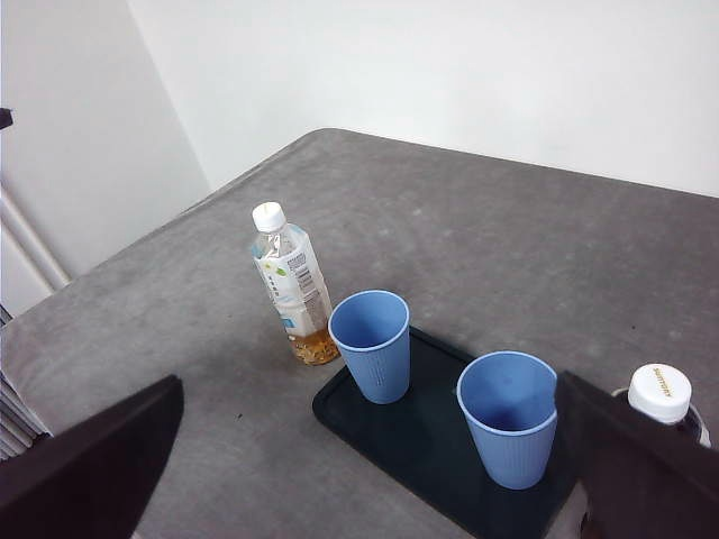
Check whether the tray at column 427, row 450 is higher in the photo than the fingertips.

No.

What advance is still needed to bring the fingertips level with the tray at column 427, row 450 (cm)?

About 29.7 cm, forward only.

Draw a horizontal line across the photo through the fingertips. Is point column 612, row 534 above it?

No.

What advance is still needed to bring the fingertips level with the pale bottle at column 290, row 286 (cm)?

About 39.0 cm, forward only.

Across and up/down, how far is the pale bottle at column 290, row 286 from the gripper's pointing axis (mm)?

Go 83 mm to the left and 142 mm down.

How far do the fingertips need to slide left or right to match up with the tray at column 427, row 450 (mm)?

58 mm to the right, more or less.

